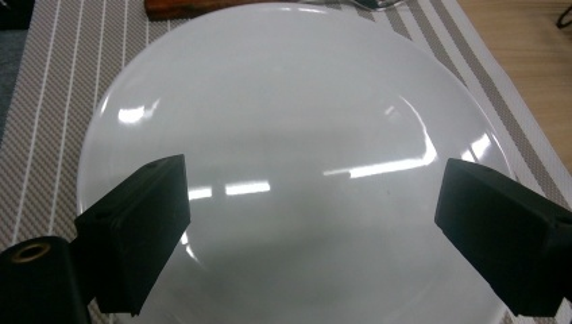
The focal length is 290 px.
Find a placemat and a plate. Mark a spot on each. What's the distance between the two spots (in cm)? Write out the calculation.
Placemat: at (88, 37), depth ≈ 17.3 cm
Plate: at (316, 118), depth ≈ 16.4 cm
Offset in the image plane ≈ 14.4 cm
Depth offset = 17.3 − 16.4 = 0.9 cm
Total distance = √(offset in the image plane² + depth offset²) = √(14.4² + 0.9²) = 14.4 cm
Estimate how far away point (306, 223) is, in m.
0.138
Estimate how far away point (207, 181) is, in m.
0.140
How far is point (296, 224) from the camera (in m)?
0.137
